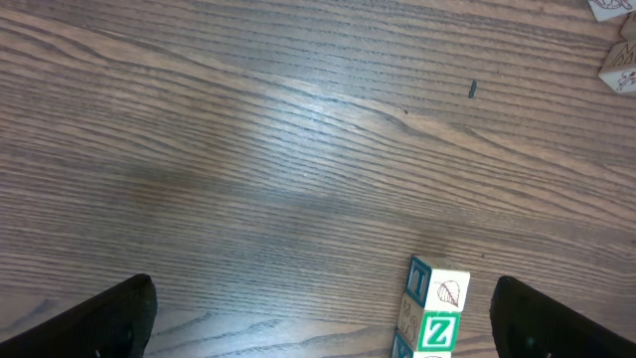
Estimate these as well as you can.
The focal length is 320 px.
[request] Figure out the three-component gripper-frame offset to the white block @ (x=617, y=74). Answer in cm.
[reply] About 23.6 cm to the right, 3.6 cm up and 19.3 cm forward.
